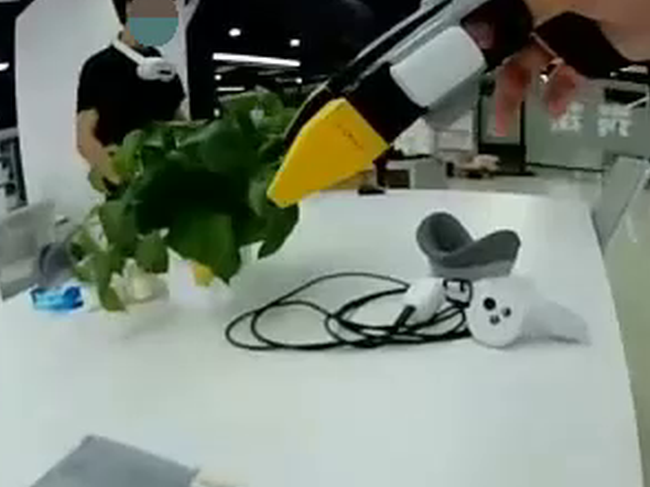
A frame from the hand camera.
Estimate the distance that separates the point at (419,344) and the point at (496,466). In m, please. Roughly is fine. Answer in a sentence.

Going straight from the point at (419,344) to the point at (496,466) covers 0.21 meters.

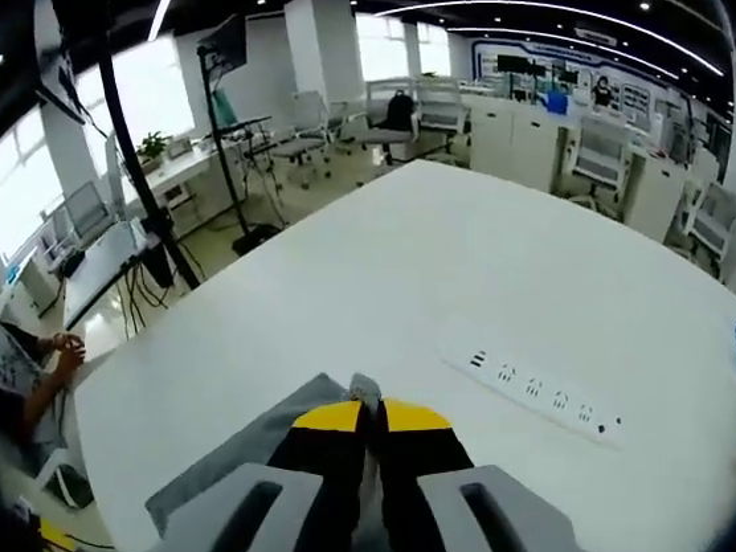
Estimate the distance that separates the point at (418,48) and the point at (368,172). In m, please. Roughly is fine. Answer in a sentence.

Going straight from the point at (418,48) to the point at (368,172) covers 4.53 meters.

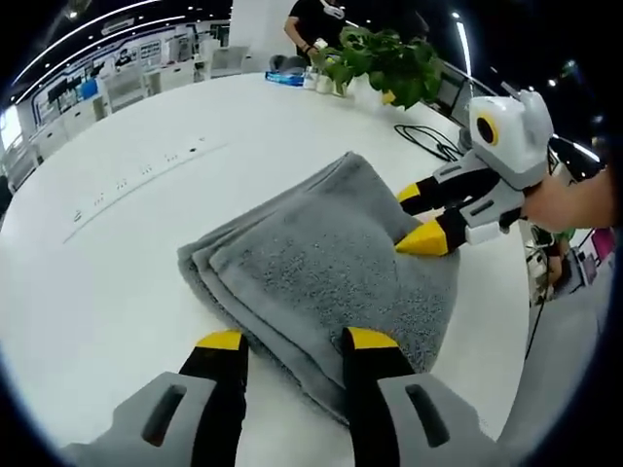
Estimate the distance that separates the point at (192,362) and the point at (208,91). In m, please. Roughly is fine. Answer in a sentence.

Going straight from the point at (192,362) to the point at (208,91) covers 0.69 meters.

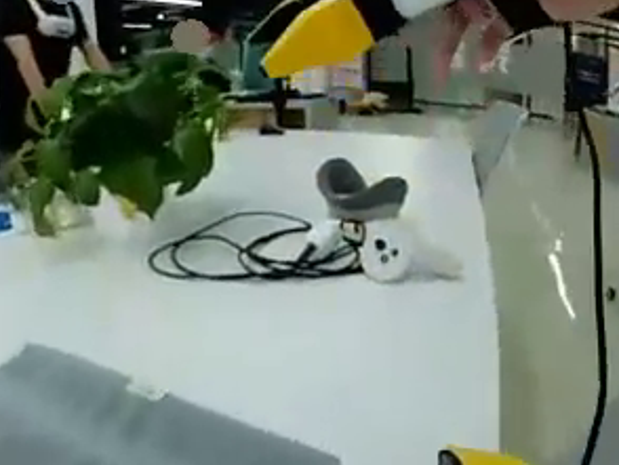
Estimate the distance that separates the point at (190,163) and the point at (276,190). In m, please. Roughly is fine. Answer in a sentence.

Going straight from the point at (190,163) to the point at (276,190) covers 0.36 meters.

